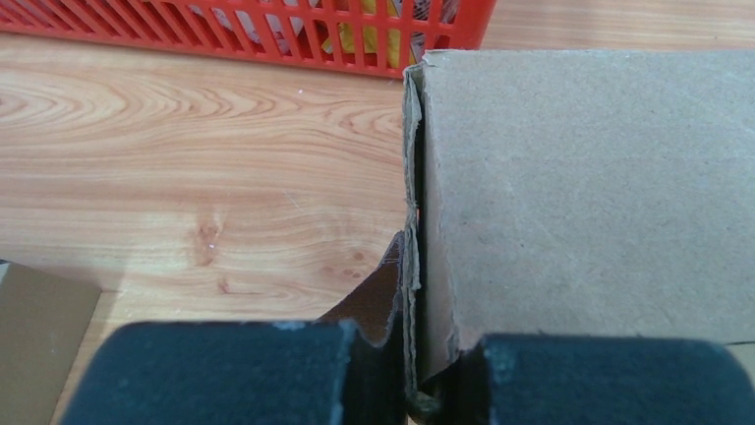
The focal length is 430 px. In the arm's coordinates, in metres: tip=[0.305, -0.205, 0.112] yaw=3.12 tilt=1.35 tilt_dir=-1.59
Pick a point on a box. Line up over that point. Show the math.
Box: pixel (620, 171)
Where the gripper would land: (420, 242)
Offset right in the picture ~ 0.033 m
Offset up in the picture ~ -0.013 m, ignoring height (the point only appears above the landing spot because of the viewpoint)
Picture right, in the arm's axes = (cos(yaw), sin(yaw)) = (cos(3.12), sin(3.12)) = (-1.000, 0.022)
Picture up, in the arm's axes = (-sin(yaw), cos(yaw)) = (-0.022, -1.000)
Move = offset right * picture right + offset up * picture up = 0.033 * (-1.000, 0.022) + (-0.013) * (-0.022, -1.000) = (-0.033, 0.014) m
Target = tip + move = (0.305, -0.205) + (-0.033, 0.014) = (0.272, -0.191) m
Length of the move = sqrt((-0.033)**2 + 0.014**2) = 0.036 m
Lined up before the move (within 0.02 m)? 0.036 >= 0.02, so no
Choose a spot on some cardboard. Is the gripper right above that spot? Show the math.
Cardboard: pixel (47, 302)
Where the gripper would land: (420, 242)
Offset right in the picture ~ -0.178 m
Offset up in the picture ~ -0.010 m
Picture right, in the arm's axes = (cos(yaw), sin(yaw)) = (cos(3.12), sin(3.12)) = (-1.000, 0.022)
Picture up, in the arm's axes = (-sin(yaw), cos(yaw)) = (-0.022, -1.000)
Move = offset right * picture right + offset up * picture up = -0.178 * (-1.000, 0.022) + (-0.010) * (-0.022, -1.000) = (0.178, 0.006) m
Target = tip + move = (0.305, -0.205) + (0.178, 0.006) = (0.483, -0.199) m
Length of the move = sqrt(0.178**2 + 0.006**2) = 0.178 m
Lined up (within 0.02 m)? 0.178 >= 0.02, so no
